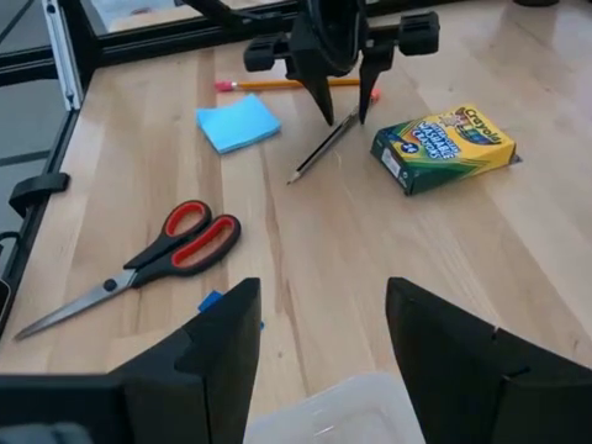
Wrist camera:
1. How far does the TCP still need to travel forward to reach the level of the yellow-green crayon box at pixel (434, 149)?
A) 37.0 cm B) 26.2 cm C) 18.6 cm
B)
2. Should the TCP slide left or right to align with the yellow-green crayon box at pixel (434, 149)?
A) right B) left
A)
